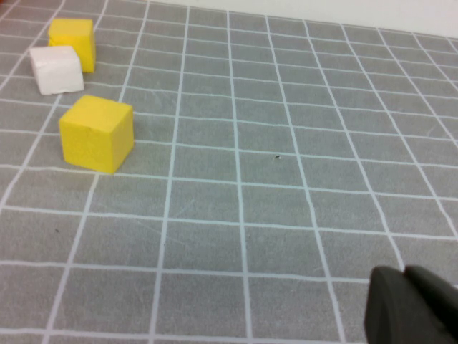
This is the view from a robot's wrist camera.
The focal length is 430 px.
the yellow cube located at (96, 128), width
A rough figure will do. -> Approximately 5 centimeters.
